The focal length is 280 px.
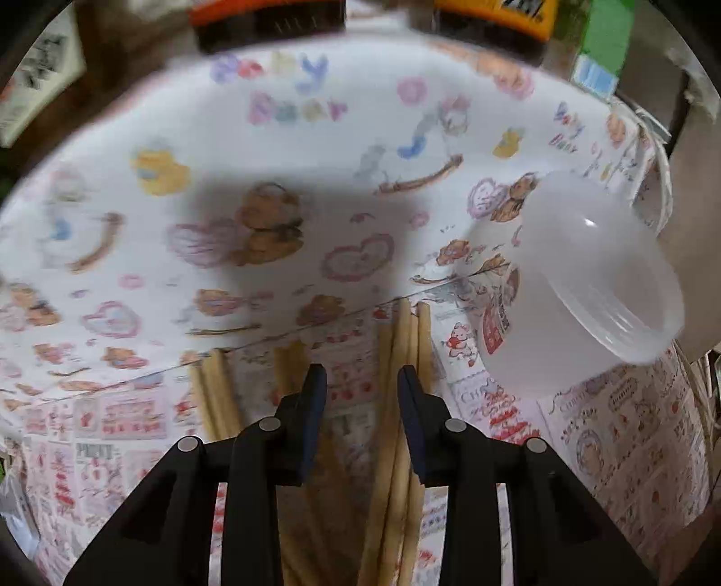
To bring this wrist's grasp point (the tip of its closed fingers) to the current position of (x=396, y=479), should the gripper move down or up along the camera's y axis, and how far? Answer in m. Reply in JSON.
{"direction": "down", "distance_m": 0.055}

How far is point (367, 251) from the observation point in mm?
129

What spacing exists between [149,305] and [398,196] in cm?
12.1

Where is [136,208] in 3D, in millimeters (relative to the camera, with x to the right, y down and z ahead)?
(-71, -30, 63)

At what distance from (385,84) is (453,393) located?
0.496 feet

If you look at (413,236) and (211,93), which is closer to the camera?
(211,93)

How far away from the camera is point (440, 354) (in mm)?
160

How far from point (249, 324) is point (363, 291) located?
0.220ft

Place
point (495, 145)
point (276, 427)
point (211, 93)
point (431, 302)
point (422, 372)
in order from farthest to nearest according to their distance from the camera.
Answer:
1. point (431, 302)
2. point (422, 372)
3. point (495, 145)
4. point (276, 427)
5. point (211, 93)

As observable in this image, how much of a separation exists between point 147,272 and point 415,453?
0.118 meters

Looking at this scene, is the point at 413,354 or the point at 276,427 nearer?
the point at 276,427

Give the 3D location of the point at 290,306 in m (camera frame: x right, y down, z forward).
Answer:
(-0.036, 0.003, 0.143)

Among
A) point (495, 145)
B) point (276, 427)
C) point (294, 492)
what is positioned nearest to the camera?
point (276, 427)

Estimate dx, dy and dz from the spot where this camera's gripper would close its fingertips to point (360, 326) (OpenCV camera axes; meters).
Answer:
(0.001, -0.019, 0.040)

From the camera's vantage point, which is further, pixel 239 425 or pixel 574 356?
pixel 239 425

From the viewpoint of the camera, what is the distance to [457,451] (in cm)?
6.5

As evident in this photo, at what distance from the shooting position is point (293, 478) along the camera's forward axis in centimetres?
5.8

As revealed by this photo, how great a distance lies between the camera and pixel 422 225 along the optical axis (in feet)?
0.418

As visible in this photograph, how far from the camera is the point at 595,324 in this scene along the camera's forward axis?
65 mm

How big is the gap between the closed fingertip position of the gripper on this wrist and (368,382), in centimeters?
2.4

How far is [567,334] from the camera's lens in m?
0.080

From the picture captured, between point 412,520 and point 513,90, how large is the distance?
197mm

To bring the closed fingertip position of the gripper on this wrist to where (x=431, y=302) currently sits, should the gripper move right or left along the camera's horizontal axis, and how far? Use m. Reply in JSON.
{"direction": "right", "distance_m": 0.048}

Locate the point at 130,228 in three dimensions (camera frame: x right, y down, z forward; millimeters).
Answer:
(-78, -25, 68)

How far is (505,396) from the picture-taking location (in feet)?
0.471

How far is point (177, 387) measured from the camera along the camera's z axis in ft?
0.474

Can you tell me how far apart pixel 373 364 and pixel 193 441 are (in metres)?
0.110
